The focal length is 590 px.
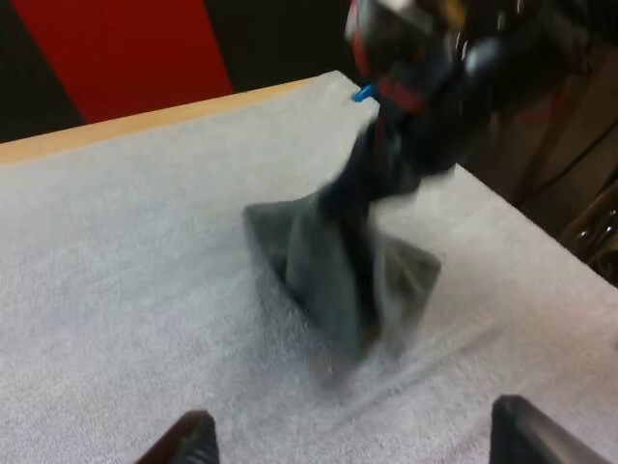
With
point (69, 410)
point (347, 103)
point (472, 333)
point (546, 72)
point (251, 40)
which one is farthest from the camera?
point (251, 40)

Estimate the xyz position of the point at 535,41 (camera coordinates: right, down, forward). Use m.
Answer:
(0.100, -0.095, 0.278)

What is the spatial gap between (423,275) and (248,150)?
253 mm

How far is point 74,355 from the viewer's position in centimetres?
46.3

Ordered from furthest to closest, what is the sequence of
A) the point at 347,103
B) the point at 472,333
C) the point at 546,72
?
the point at 347,103
the point at 472,333
the point at 546,72

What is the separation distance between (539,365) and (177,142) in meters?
0.446

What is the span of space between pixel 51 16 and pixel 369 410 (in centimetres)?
74.1

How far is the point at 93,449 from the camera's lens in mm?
417

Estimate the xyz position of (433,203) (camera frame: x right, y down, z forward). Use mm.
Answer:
(131, -46, 690)

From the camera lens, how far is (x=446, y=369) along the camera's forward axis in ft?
1.732

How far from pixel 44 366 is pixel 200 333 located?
0.393 ft

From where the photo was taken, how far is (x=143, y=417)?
0.440 m

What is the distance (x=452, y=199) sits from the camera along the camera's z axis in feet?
2.302

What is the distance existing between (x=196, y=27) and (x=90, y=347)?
72.2 centimetres

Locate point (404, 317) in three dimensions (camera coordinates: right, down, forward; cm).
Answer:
(7.9, 7.1, 55.9)

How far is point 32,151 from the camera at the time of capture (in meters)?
0.618

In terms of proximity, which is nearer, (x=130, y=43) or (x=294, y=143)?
(x=294, y=143)

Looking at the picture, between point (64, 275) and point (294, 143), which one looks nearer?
point (64, 275)

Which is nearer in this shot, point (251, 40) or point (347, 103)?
point (347, 103)

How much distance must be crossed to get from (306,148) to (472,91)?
0.430 m

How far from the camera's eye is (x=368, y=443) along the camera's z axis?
1.522 ft

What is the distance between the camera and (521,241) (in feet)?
2.215

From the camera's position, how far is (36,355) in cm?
45.7
